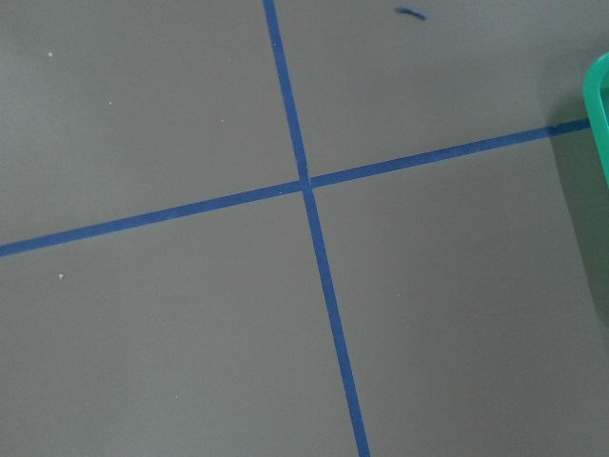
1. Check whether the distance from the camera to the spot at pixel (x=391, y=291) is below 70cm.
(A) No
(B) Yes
(B) Yes
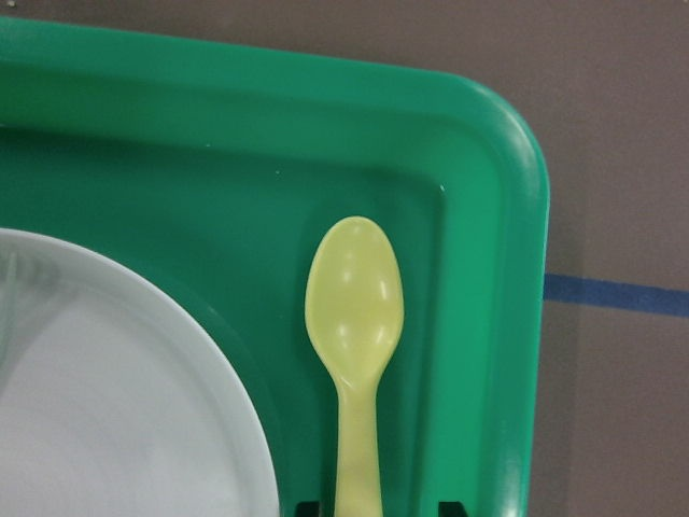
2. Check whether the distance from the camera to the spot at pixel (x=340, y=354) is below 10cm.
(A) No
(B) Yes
(A) No
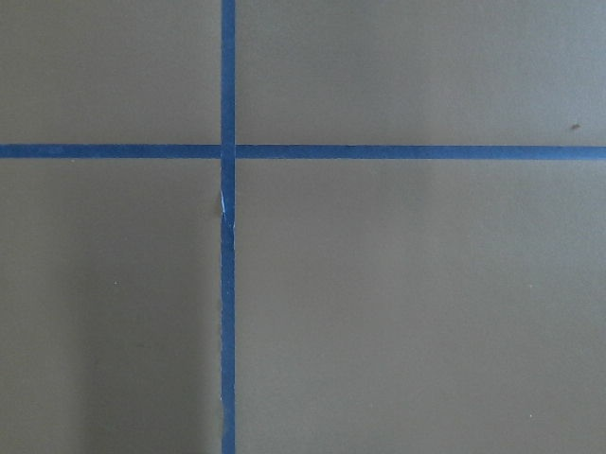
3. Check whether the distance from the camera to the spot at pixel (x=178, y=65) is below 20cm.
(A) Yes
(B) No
(B) No
